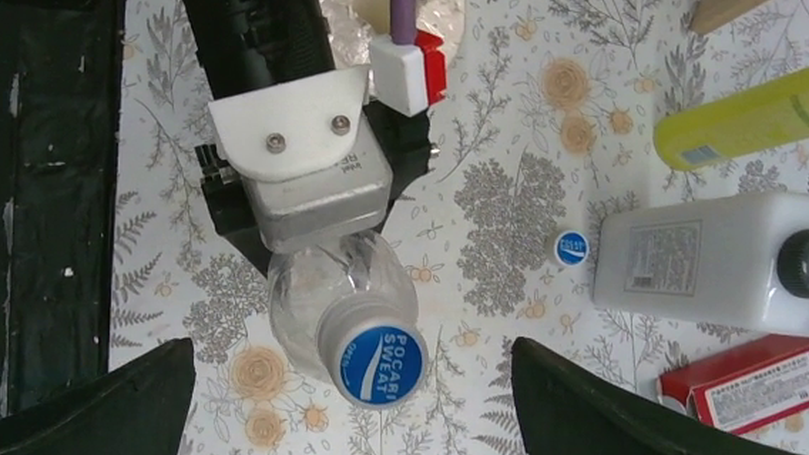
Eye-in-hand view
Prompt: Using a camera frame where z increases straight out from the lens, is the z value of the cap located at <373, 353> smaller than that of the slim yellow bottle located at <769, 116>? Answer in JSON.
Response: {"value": "yes"}

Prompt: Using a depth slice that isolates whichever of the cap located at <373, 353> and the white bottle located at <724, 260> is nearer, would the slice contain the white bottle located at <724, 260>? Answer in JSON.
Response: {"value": "no"}

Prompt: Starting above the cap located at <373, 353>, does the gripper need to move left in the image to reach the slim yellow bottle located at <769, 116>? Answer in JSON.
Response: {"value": "no"}

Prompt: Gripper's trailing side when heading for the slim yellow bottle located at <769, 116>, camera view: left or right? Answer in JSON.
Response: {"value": "left"}

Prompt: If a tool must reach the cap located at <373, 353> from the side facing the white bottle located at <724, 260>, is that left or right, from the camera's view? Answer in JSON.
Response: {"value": "right"}

